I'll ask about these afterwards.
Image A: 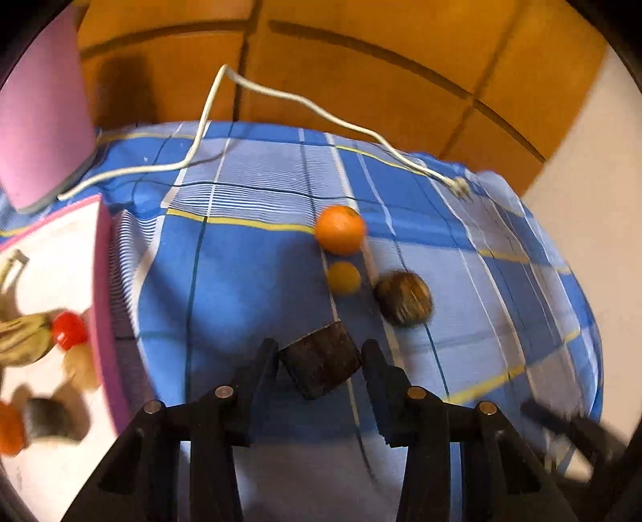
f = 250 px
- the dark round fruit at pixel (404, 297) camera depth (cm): 16.2
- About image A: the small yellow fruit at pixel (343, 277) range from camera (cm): 16.4
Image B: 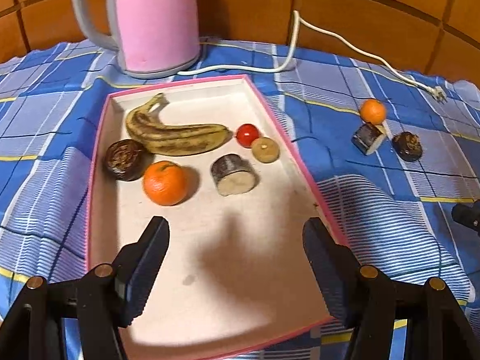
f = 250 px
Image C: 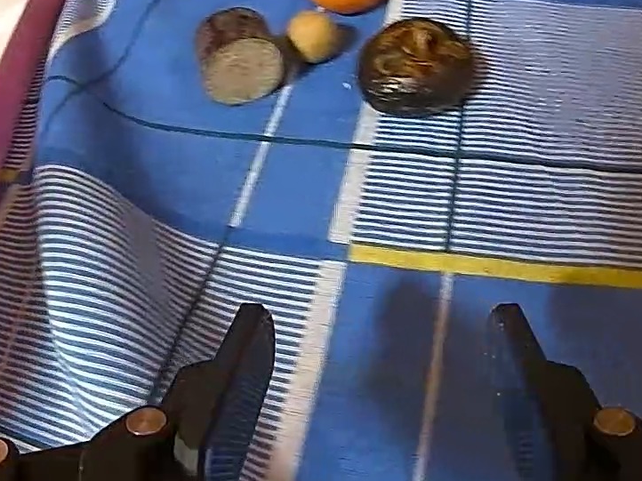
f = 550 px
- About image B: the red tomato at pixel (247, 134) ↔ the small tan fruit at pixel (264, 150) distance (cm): 2.7
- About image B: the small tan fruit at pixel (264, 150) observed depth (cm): 24.1
